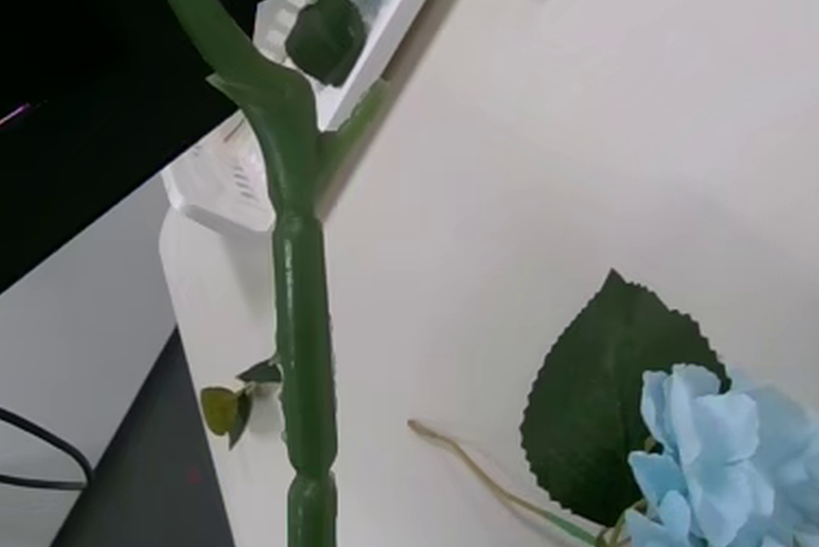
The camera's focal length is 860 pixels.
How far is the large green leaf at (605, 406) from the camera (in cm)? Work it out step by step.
True size: about 9.2 cm
Edge pixels: (546, 488), (676, 311)
Size in the image = sqrt((676 - 546)^2 + (488 - 311)^2) = 220 px
Distance from the camera = focal length * true size / size in the image = 860 * 9.2 / 220 = 36.0 cm
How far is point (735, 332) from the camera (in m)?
0.40
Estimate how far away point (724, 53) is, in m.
0.47
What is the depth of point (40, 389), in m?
2.88
